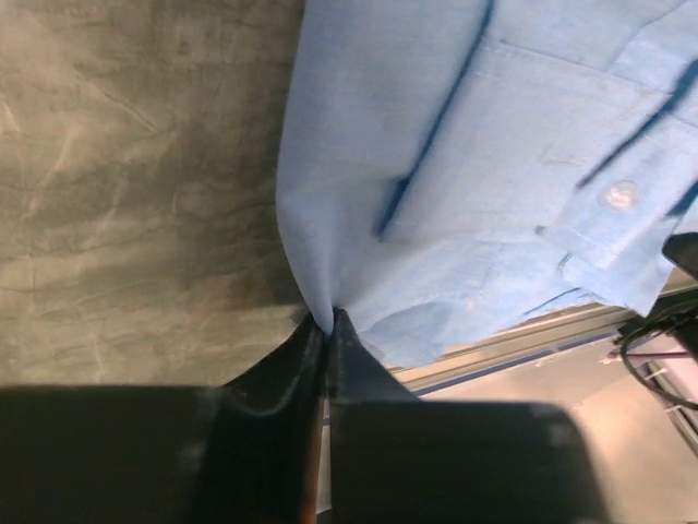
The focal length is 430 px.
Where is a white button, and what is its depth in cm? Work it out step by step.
Location: (622, 195)
Opposite edges: (613, 206), (632, 183)
Apparent span = √((632 − 613)² + (206 − 183)²) = 30 px
Real span ≈ 1.0 cm
Distance from the camera = focal length × real span / apparent span = 430 × 1.0 / 30 = 14.3 cm
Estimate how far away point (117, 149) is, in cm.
8.1
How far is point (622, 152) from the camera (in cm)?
13.6
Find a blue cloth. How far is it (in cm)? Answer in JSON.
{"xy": [488, 163], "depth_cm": 11.7}
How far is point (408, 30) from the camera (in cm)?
8.2
